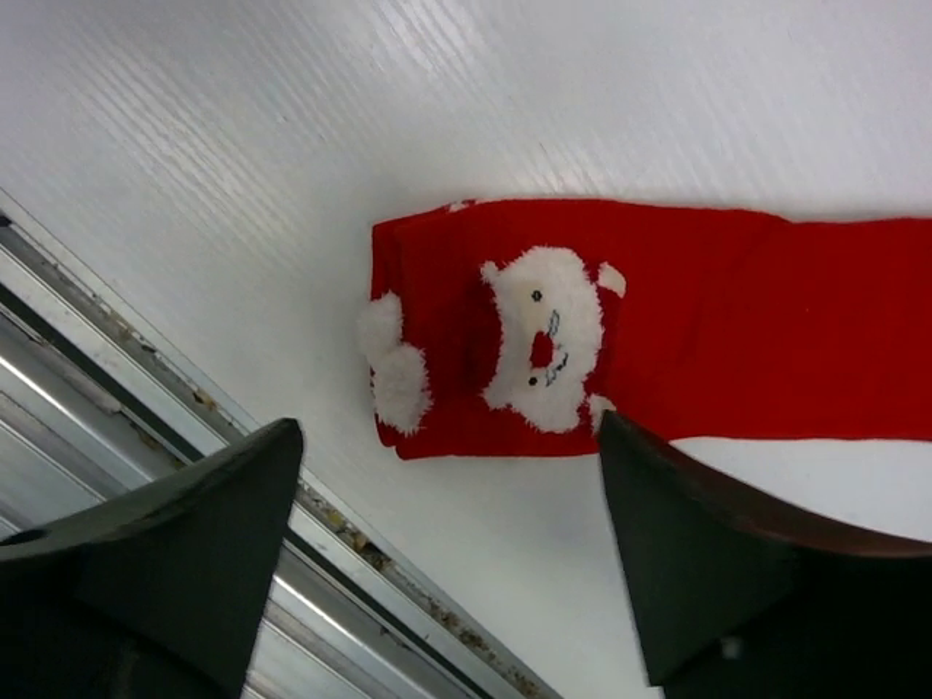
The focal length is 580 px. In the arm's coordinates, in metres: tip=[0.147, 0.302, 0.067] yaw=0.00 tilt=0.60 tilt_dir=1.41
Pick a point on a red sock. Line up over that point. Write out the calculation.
Red sock: pixel (551, 312)
Going straight down, the gripper lands at: (441, 390)
Gap right in the picture ≈ 0.034 m
Gap up in the picture ≈ 0.023 m
Picture right, in the arm's axes = (cos(yaw), sin(yaw)) = (cos(0.00), sin(0.00)) = (1.000, 0.000)
Picture up, in the arm's axes = (-sin(yaw), cos(yaw)) = (0.000, 1.000)
Move = gap right × picture right + gap up × picture up = 0.034 × (1.000, 0.000) + 0.023 × (0.000, 1.000) = (0.034, 0.023) m
Target = tip + move = (0.147, 0.302) + (0.034, 0.023) = (0.181, 0.325) m
Distance to move = √(0.034² + 0.023²) = 0.041 m
Lined up before the move (within 0.02 m)? 0.041 ≥ 0.02, so no
